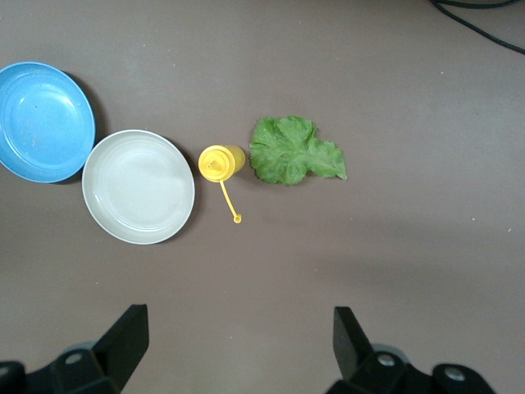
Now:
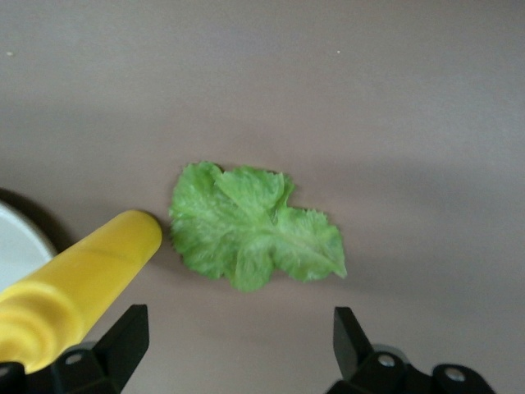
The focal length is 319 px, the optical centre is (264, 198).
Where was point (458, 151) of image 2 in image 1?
[402, 107]
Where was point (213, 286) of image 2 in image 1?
[272, 189]
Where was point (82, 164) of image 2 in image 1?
[204, 121]
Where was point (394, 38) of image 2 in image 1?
[365, 51]
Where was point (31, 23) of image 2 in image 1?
[186, 50]
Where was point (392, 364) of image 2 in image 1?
on the gripper
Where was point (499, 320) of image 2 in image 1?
[436, 206]
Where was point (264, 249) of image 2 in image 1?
[302, 161]
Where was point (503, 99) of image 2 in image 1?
[422, 80]
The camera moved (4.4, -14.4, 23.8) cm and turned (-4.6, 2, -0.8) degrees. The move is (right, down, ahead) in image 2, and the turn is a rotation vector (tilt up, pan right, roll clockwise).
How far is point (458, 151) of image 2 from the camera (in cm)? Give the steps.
In image 1: (402, 107)
Lens distortion: small
Corrected for the turn = (402, 107) rotated by (4.6, -2, 0.8) degrees = (394, 82)
Shift in y = 82 − 151 = -69 px
Pixels from centre = 82 − 198 = -116 px
Depth = (focal length × move down − pixels from centre × move ahead) ÷ shift = (319 × (-14.4) − (-116) × 23.8) ÷ (-69) = (-4593.6 − (-2760.8)) ÷ (-69) = -1832.8 ÷ (-69) = 26.6 cm
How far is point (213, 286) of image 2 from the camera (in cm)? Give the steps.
In image 1: (272, 189)
Lens distortion: small
Corrected for the turn = (272, 189) rotated by (4.6, -2, 0.8) degrees = (261, 163)
Shift in y = 163 − 286 = -123 px
Pixels from centre = 163 − 198 = -35 px
Depth = (focal length × move down − pixels from centre × move ahead) ÷ shift = (319 × (-14.4) − (-35) × 23.8) ÷ (-123) = (-4593.6 − (-833)) ÷ (-123) = -3760.6 ÷ (-123) = 30.6 cm
